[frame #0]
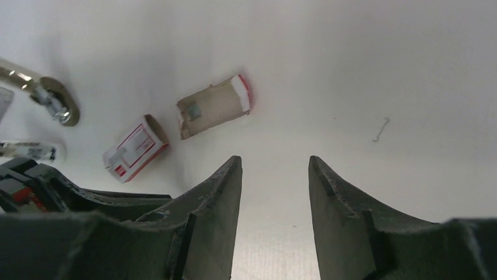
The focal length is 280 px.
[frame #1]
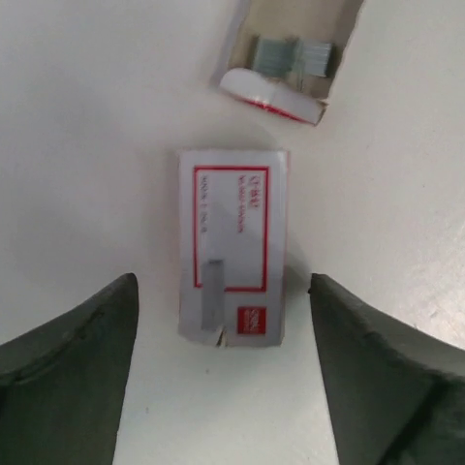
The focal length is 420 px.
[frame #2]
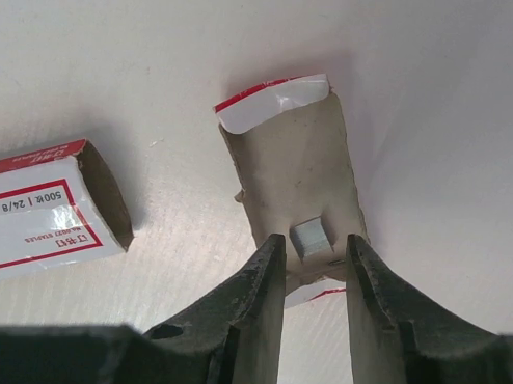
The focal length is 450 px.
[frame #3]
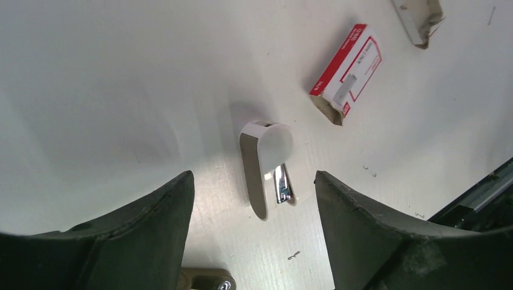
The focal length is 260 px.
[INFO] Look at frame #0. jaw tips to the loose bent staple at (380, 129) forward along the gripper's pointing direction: 0.053m
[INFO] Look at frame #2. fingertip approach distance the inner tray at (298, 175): 0.017m
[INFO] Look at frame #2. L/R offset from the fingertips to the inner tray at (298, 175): 0.005m to the left
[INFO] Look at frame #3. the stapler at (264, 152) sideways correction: 0.006m to the right
